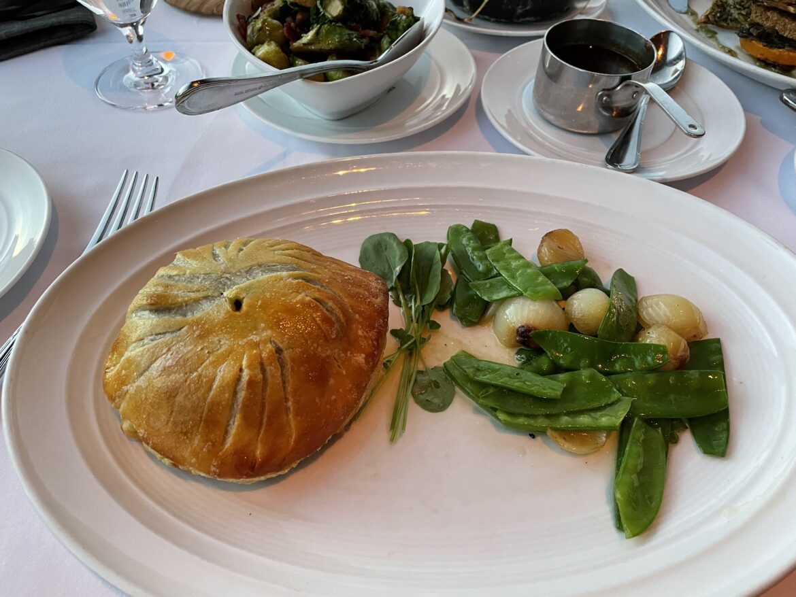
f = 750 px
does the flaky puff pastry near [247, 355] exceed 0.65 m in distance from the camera no
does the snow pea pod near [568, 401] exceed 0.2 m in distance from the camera yes
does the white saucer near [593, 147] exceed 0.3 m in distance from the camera yes
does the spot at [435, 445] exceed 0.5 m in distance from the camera no
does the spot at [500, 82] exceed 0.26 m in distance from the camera yes
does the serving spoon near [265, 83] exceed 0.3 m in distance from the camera yes
